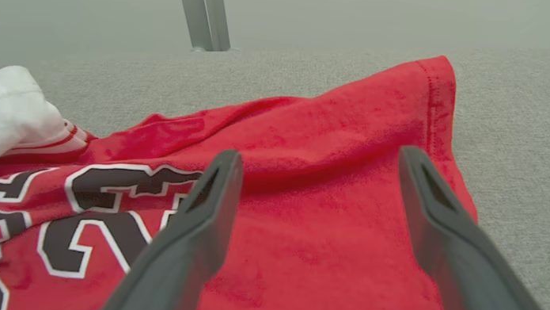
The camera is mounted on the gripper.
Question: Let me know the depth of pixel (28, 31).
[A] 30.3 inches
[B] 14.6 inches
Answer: [A]

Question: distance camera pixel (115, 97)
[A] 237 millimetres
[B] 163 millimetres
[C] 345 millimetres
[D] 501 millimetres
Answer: [C]

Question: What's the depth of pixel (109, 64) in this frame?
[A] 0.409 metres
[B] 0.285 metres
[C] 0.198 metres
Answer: [A]

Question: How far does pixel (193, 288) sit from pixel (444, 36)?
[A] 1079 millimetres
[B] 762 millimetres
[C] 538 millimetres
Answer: [B]

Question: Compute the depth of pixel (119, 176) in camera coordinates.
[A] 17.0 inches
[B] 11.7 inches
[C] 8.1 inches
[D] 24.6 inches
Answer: [C]

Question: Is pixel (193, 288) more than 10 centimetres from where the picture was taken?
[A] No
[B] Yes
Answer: [A]

